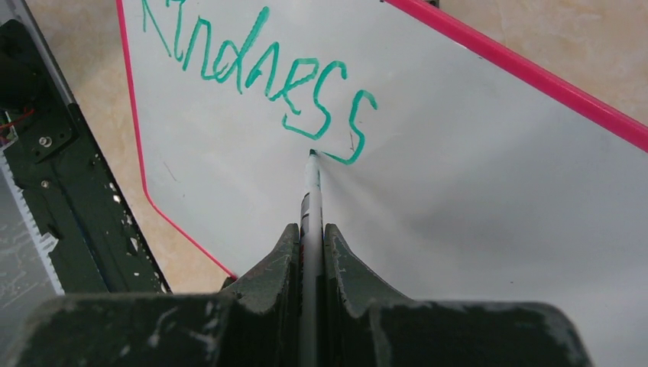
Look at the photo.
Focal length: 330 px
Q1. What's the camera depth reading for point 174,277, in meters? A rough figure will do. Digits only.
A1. 0.38

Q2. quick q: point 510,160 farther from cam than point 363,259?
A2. Nope.

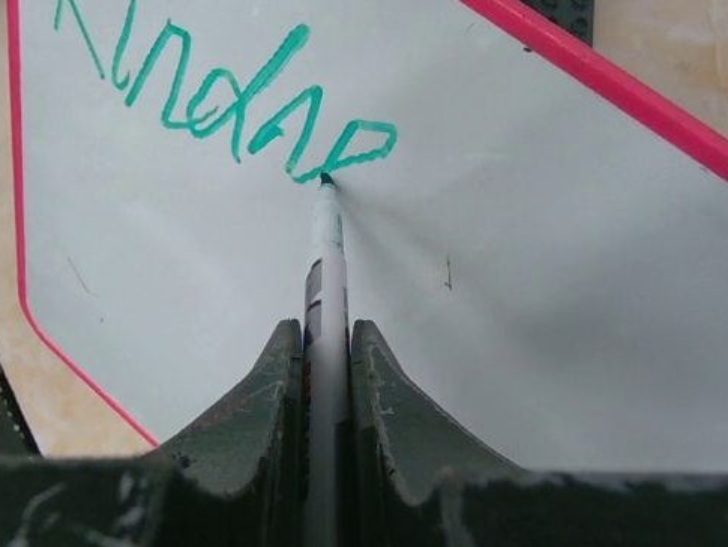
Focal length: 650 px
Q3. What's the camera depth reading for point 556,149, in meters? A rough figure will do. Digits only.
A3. 0.14

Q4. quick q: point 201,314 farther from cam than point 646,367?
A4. Yep.

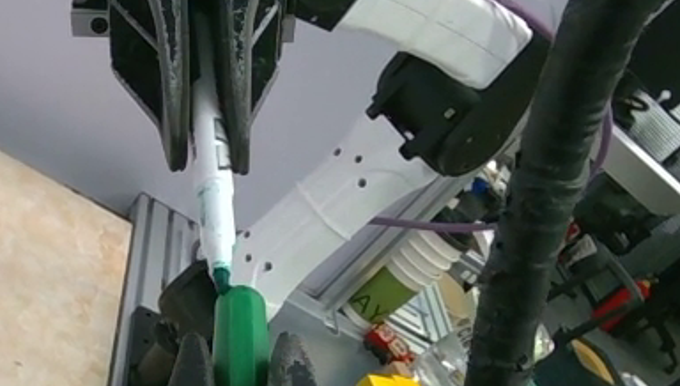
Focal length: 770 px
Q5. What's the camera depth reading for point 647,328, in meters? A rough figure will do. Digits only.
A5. 4.52

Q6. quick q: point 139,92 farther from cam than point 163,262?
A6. Nope.

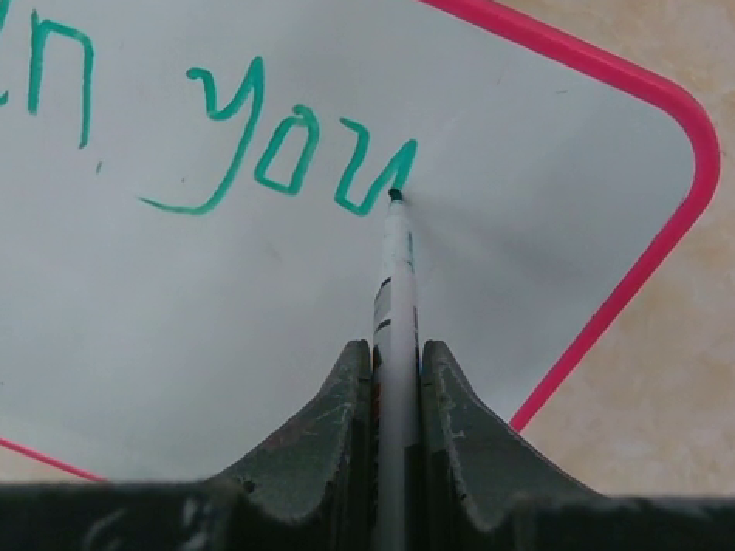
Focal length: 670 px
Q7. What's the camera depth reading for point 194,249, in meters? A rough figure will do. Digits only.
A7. 0.22

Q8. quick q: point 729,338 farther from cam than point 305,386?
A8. Yep.

